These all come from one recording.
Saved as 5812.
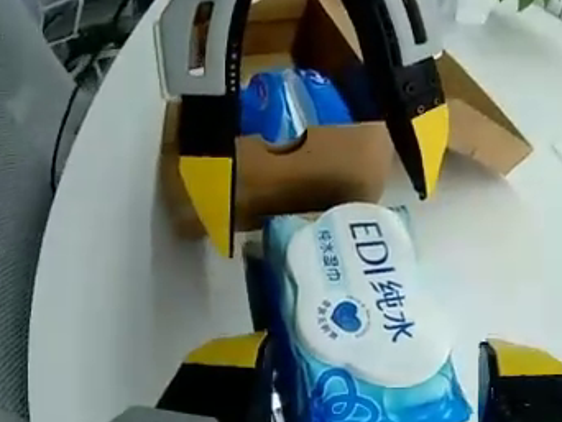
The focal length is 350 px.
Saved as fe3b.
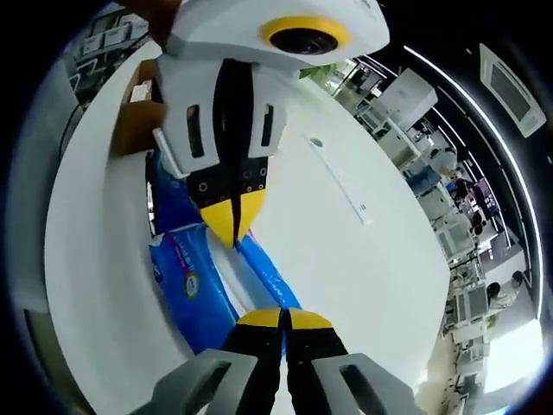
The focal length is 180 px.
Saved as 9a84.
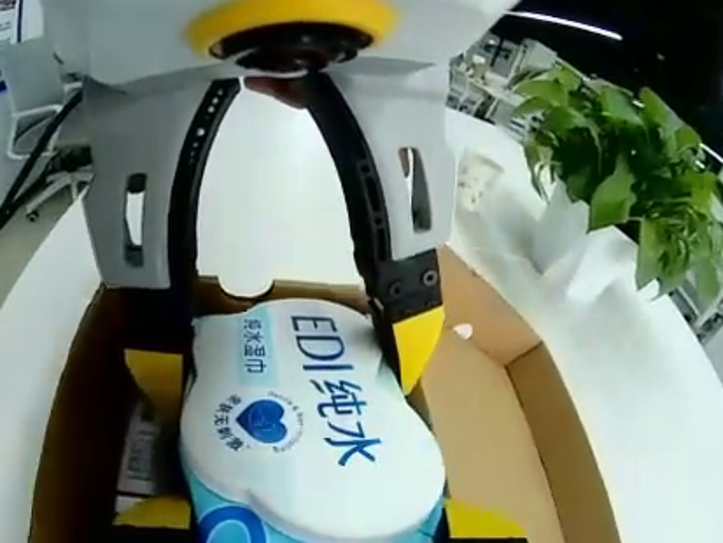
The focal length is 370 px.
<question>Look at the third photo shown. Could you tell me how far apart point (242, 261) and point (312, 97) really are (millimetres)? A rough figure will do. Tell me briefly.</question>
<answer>Close to 249 millimetres.</answer>
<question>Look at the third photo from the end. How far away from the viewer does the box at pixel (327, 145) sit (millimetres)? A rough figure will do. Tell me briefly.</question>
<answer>Approximately 213 millimetres.</answer>
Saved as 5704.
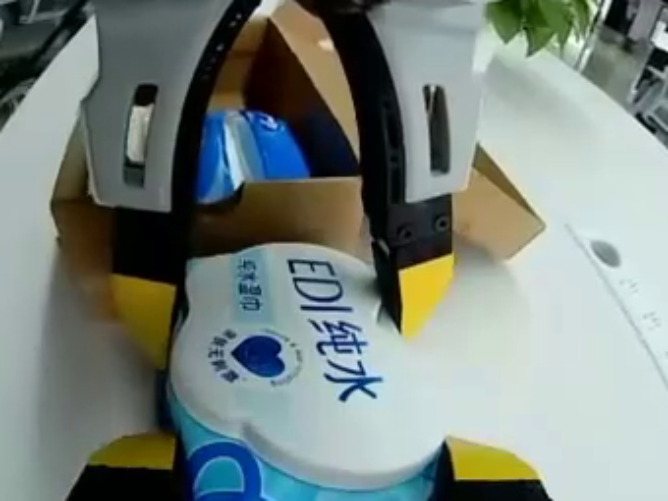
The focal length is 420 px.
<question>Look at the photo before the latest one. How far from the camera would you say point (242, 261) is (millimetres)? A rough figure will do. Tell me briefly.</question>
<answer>Point (242, 261) sits about 322 millimetres away.</answer>
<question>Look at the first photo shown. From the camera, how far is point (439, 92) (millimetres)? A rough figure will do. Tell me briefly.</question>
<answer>131 millimetres.</answer>
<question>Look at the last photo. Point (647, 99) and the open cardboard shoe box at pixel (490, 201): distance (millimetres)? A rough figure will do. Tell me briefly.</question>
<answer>Somewhere around 3523 millimetres.</answer>
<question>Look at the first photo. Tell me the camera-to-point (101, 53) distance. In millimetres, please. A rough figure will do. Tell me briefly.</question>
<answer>It's 1857 millimetres away.</answer>
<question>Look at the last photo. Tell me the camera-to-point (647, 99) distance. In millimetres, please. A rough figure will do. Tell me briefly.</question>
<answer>That's 2474 millimetres.</answer>
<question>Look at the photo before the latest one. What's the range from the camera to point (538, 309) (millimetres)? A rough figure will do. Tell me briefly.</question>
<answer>Point (538, 309) sits about 414 millimetres away.</answer>
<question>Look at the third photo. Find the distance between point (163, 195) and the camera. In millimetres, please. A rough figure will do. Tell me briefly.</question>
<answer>Somewhere near 89 millimetres.</answer>
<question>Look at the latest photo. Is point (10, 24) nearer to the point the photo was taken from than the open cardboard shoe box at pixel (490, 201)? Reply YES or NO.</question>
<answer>NO</answer>
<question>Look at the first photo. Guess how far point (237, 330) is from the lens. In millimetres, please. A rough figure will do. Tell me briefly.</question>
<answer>It's roughly 221 millimetres from the lens.</answer>
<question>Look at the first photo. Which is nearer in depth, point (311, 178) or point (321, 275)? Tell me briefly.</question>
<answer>It looks like point (321, 275) is nearer.</answer>
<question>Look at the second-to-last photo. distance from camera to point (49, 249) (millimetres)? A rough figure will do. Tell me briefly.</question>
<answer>Somewhere near 263 millimetres.</answer>
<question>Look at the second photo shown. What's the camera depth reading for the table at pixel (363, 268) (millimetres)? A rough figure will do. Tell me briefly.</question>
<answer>Somewhere near 301 millimetres.</answer>
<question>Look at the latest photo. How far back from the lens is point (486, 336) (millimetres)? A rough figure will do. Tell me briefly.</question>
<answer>259 millimetres or so.</answer>
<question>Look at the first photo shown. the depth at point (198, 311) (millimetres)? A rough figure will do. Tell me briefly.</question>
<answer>Somewhere near 232 millimetres.</answer>
